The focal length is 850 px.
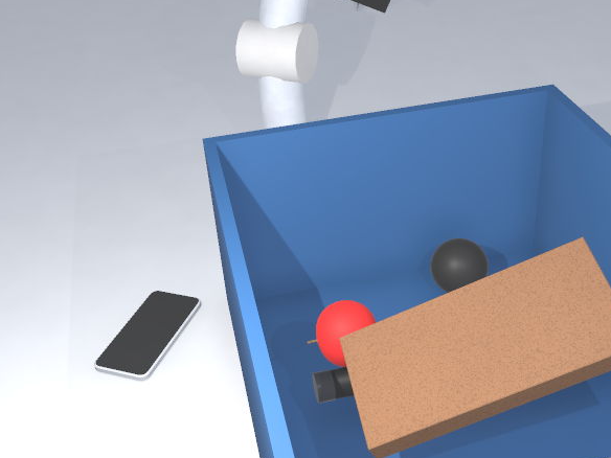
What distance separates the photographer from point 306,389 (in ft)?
2.915

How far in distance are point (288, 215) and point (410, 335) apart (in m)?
0.262

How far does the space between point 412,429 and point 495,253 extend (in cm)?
40.6

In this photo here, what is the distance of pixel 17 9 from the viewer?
200.9 centimetres

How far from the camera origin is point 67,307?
1.038 m

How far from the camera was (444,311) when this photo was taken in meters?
0.758

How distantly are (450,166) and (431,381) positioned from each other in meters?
0.328

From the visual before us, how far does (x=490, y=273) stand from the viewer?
1.031 m

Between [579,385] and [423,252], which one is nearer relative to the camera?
[579,385]

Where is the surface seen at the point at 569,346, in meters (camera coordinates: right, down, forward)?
(0.215, 0.096, 0.691)

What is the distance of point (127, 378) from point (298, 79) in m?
0.466

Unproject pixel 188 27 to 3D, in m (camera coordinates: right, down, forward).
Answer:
(-0.252, -0.435, 1.827)

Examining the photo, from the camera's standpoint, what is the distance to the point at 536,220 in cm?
104.1

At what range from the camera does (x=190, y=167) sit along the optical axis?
1.309 meters

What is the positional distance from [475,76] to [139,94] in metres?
0.610

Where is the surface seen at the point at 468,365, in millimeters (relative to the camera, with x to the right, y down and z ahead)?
(138, 116, 718)

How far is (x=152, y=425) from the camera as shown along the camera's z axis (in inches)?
34.10

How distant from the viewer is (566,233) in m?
0.963

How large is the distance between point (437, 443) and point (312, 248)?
28.5cm
